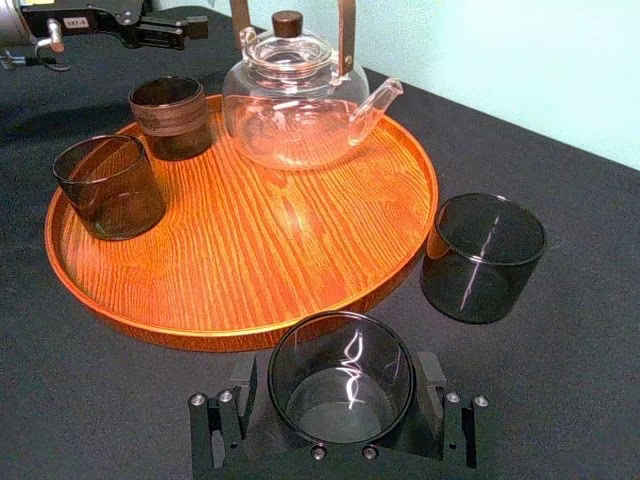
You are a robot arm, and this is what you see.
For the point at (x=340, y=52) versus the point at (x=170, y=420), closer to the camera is the point at (x=170, y=420).
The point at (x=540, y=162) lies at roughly 0.385 m from the camera.
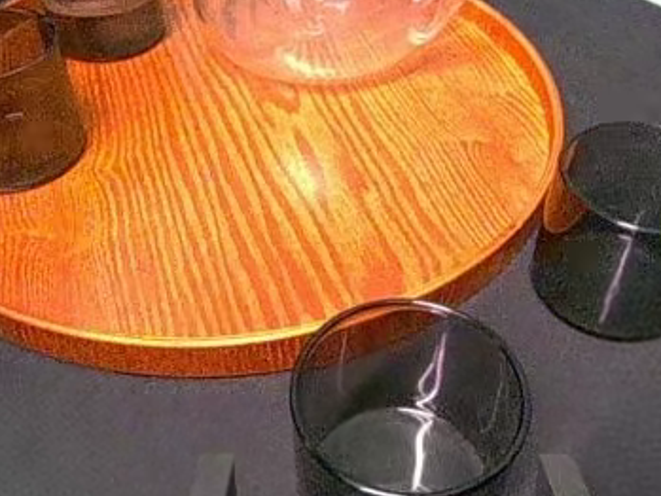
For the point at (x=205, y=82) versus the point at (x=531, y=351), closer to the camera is the point at (x=531, y=351).
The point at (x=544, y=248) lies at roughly 0.292 m from the camera.
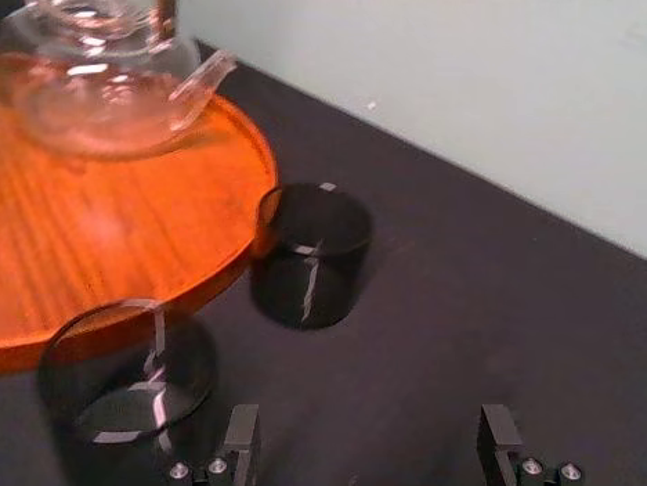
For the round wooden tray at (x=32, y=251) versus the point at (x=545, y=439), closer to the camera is the point at (x=545, y=439).
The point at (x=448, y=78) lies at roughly 0.484 m from the camera.
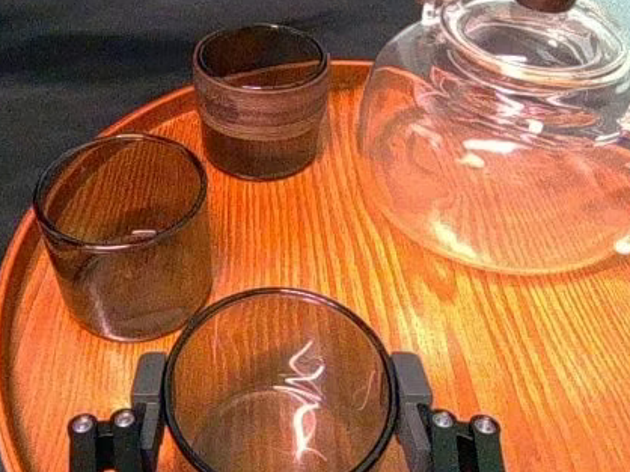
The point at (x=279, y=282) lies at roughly 0.271 m from the camera.
